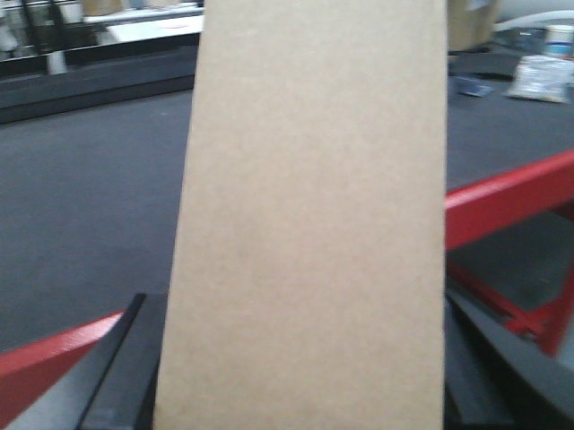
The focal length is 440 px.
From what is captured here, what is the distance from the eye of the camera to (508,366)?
0.073 metres

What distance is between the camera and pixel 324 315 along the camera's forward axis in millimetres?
75

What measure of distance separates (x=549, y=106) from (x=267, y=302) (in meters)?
1.102

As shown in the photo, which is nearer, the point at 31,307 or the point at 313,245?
the point at 313,245

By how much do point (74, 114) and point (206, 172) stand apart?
1171 mm

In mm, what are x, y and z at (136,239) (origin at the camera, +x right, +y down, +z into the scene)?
(-211, 56, 628)

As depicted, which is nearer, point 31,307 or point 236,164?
point 236,164

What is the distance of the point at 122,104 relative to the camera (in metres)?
1.165

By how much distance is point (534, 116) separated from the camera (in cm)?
93.6

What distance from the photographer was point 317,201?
0.253 feet

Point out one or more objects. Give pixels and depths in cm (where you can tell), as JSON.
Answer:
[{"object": "pale packet", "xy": [541, 76]}, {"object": "conveyor", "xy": [90, 178], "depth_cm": 80.0}, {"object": "cardboard box", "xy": [309, 215], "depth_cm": 7.7}]

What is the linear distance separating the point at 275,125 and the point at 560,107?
1086 mm

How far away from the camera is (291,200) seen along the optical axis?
0.078 m

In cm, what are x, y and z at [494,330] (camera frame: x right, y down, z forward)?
(4.0, 2.5, 8.5)

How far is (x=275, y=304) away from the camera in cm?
7.5

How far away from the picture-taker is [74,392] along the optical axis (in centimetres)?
7.1

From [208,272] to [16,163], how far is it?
94.0cm
